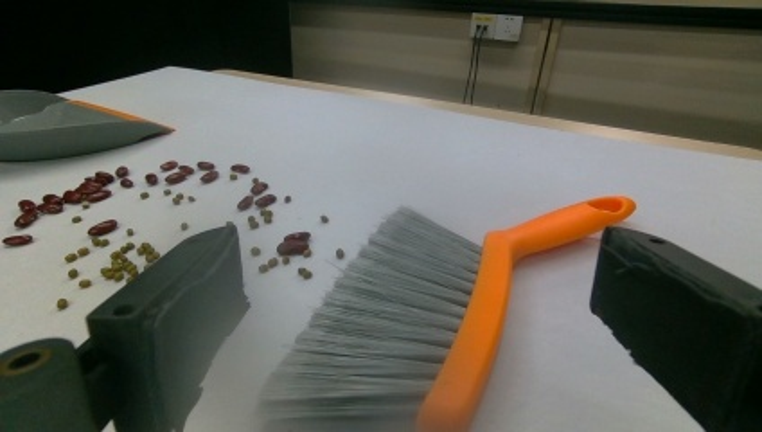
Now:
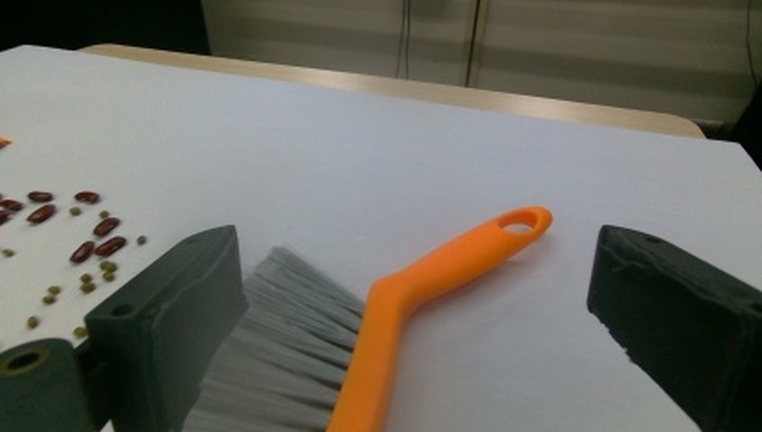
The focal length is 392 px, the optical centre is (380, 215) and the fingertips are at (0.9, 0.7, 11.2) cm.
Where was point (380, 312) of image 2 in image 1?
[496, 251]
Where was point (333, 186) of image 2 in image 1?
[435, 174]
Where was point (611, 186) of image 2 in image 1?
[687, 193]
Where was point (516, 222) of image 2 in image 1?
[605, 205]
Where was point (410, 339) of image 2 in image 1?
[516, 281]
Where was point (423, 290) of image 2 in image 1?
[528, 243]
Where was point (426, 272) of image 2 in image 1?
[530, 231]
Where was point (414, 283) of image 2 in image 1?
[521, 236]
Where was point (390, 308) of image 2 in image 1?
[504, 252]
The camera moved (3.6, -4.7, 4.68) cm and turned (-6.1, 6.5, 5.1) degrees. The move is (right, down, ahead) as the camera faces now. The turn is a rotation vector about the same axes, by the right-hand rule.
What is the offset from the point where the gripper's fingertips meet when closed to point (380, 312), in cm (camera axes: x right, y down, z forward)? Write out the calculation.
Match in image 1: (496, 251)
Lens distortion: small
Without the rotation = (496, 251) rotated by (6.1, -6.5, -5.1) degrees = (450, 201)
Parallax in y = 201 - 312 = -111 px
Pixels from centre = 201 - 215 = -14 px
Depth = (focal length × move down - pixels from centre × move ahead) / parallax = (392 × (-4.7) - (-14) × 4.68) / (-111) = (-1842.4 - (-65.52)) / (-111) = -1776.88 / (-111) = 16.0 cm
Right of the camera = (x - centre x) × depth / focal length = (380 - 380) × 16.0 / 392 = 0.0 cm
Down from the camera = (y - centre y) × depth / focal length = (312 - 215) × 16.0 / 392 = 4.0 cm
Offset = (right, down, depth) - fingertips = (0.0, 4.0, 16.0) - (0.9, 0.7, 11.2) = (-0.9, 3.3, 4.8) cm
Would the fingertips close on that exact spot? no
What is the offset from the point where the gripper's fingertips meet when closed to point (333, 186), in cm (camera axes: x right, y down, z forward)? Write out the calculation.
Match in image 1: (435, 174)
Lens distortion: small
Without the rotation = (435, 174) rotated by (6.1, -6.5, -5.1) degrees = (385, 129)
Parallax in y = 129 - 186 = -57 px
Pixels from centre = 129 - 215 = -86 px
Depth = (focal length × move down - pixels from centre × move ahead) / parallax = (392 × (-4.7) - (-86) × 4.68) / (-57) = (-1842.4 - (-402.48)) / (-57) = -1439.92 / (-57) = 25.3 cm
Right of the camera = (x - centre x) × depth / focal length = (333 - 380) × 25.3 / 392 = -3.0 cm
Down from the camera = (y - centre y) × depth / focal length = (186 - 215) × 25.3 / 392 = -1.9 cm
Offset = (right, down, depth) - fingertips = (-3.0, -1.9, 25.3) - (0.9, 0.7, 11.2) = (-3.9, -2.6, 14.1) cm
Would the fingertips close on that exact spot? no
